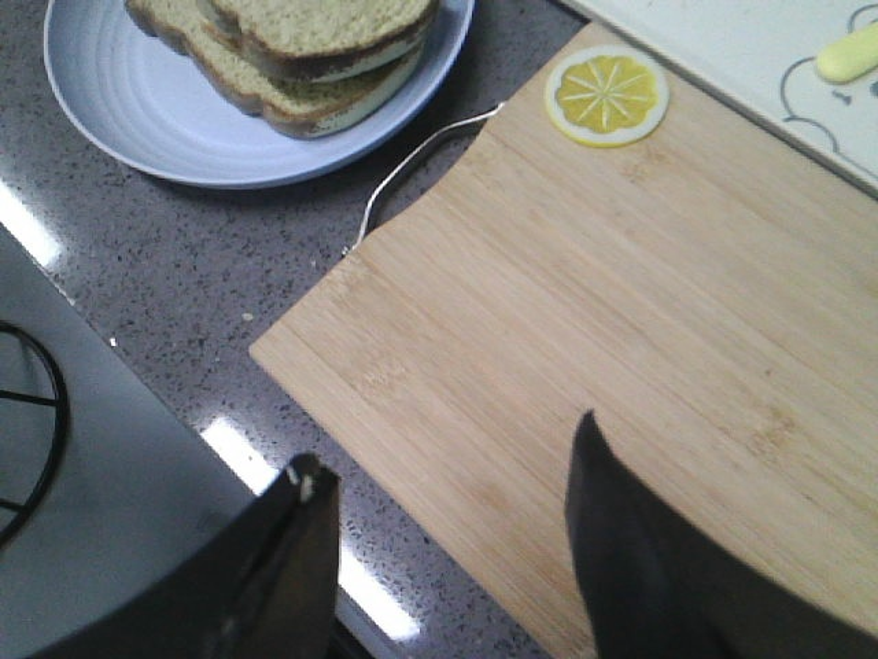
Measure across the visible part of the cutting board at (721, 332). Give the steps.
Actual size ≈ 23.8 cm
Edges: (476, 579), (861, 193)
Apparent size = √((861 - 476)² + (579 - 193)²) = 545 px
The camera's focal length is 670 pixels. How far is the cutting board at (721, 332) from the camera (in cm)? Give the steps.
Distance = focal length × actual size / apparent size = 670 × 23.8 / 545 = 29.3 cm
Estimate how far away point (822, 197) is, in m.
0.31
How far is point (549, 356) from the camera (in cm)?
28.8
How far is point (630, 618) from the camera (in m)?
0.08
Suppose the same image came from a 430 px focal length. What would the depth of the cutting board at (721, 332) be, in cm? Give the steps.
Distance = focal length × actual size / apparent size = 430 × 23.8 / 545 = 18.8 cm
